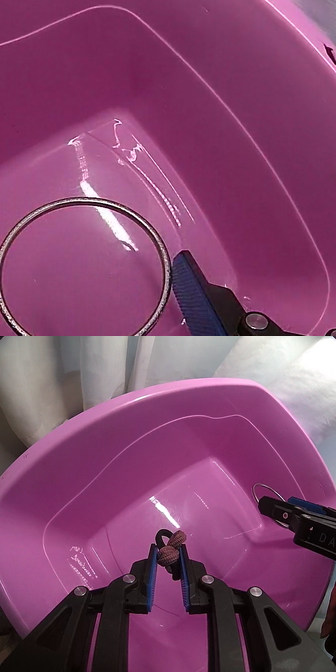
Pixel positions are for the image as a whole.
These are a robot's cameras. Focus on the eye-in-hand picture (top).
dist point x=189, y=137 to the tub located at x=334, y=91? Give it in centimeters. The tub located at x=334, y=91 lies at a distance from point x=189, y=137 of about 12.3 cm.
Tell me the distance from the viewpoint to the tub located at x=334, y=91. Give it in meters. The estimated depth of the tub located at x=334, y=91 from the camera is 0.097 m.
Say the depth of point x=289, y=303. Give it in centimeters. Point x=289, y=303 has a depth from the camera of 16.0 cm.
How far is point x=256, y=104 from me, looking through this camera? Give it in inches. The distance between the lens and point x=256, y=104 is 5.4 in.
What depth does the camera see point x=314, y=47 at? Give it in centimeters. The estimated depth of point x=314, y=47 from the camera is 9.6 cm.
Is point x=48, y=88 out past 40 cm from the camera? no
